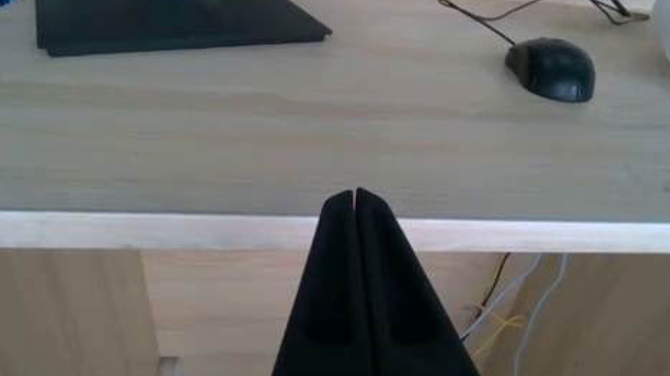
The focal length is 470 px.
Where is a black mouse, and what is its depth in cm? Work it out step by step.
Position in the image: (548, 63)
Opposite edges: (507, 57), (594, 78)
Apparent size = √((594 − 507)² + (78 − 57)²) = 89 px
Real size ≈ 6.8 cm
Distance = focal length × real size ÷ apparent size = 470 × 6.8 ÷ 89 = 35.9 cm
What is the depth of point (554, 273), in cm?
84.7
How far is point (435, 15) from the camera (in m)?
0.519
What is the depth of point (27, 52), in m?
0.353
